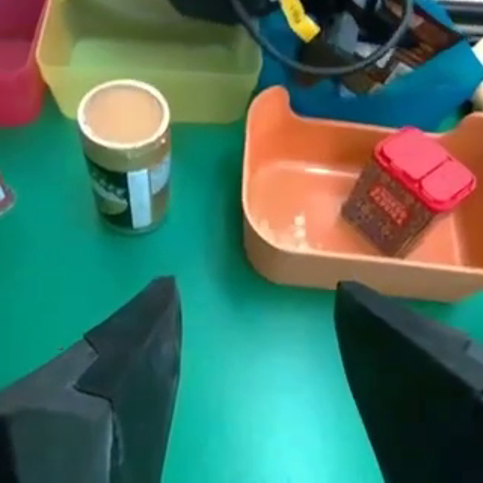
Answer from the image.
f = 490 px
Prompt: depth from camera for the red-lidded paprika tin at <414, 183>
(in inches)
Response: 13 in

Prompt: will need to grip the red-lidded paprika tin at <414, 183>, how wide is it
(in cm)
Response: 6 cm

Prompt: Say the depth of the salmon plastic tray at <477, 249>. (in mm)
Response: 382 mm

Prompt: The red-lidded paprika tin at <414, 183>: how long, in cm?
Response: 9 cm

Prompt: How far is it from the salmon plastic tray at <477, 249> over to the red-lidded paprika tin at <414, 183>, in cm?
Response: 10 cm

